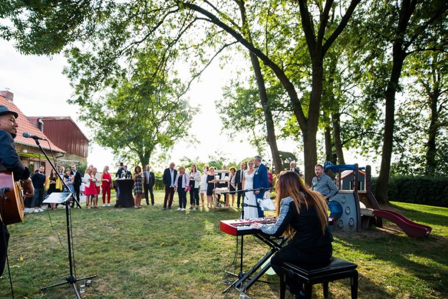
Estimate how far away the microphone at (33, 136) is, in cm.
286.9
